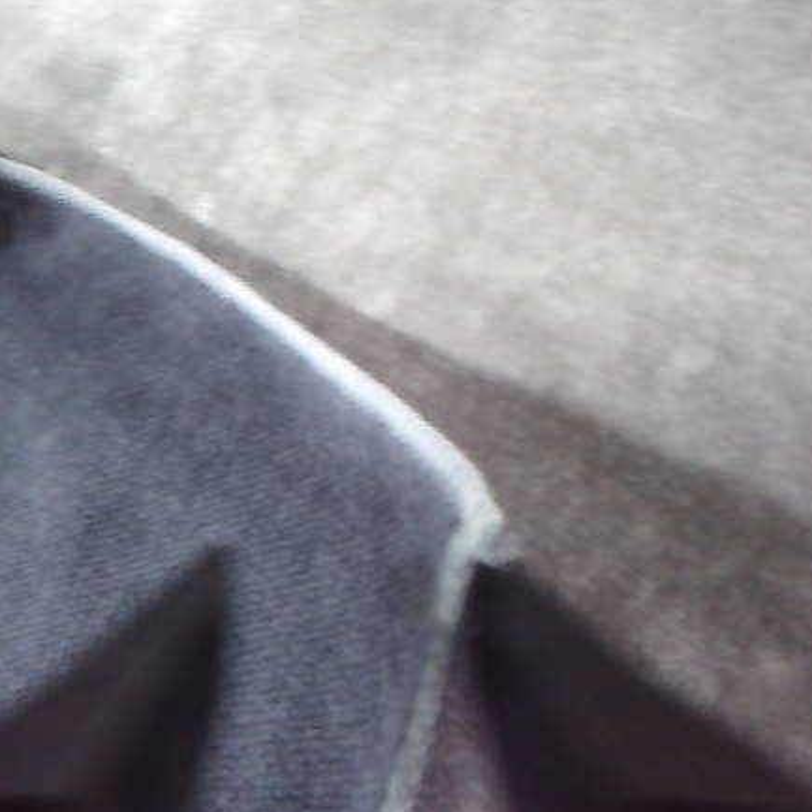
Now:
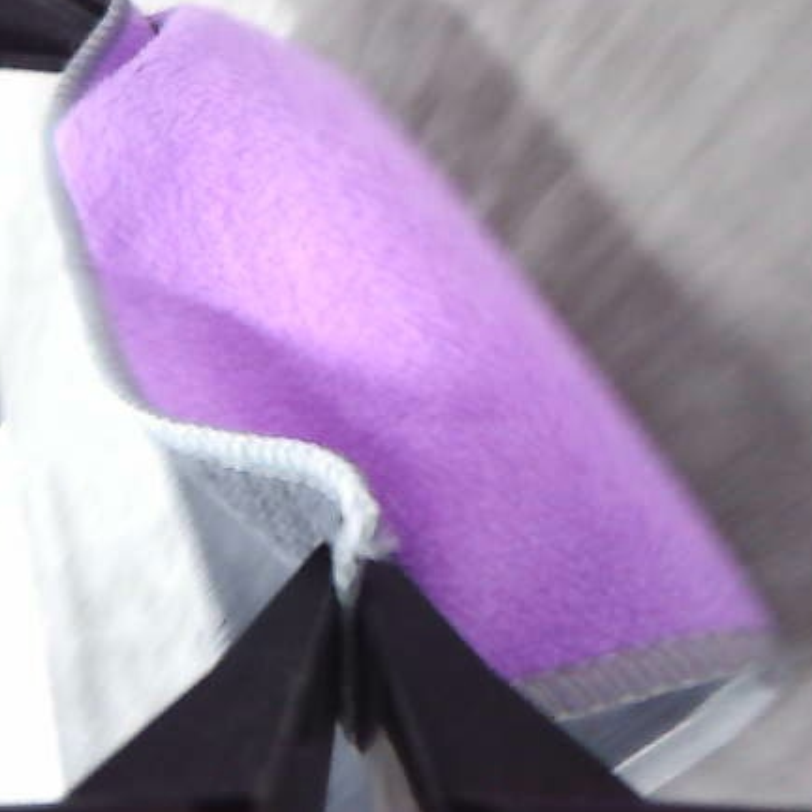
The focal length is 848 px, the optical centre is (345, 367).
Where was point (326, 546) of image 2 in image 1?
on the gripper
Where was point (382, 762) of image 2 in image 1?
on the gripper
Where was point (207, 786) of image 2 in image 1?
on the gripper
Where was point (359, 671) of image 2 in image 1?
on the gripper
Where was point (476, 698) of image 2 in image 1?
on the gripper
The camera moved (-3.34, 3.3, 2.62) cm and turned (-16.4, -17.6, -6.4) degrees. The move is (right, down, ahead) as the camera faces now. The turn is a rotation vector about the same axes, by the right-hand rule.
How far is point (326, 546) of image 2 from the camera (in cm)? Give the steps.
In image 1: it moves with the camera, so can't triangulate
Depth ≈ 12.4 cm
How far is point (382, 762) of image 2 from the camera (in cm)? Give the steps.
In image 1: it moves with the camera, so can't triangulate
Depth ≈ 9.2 cm
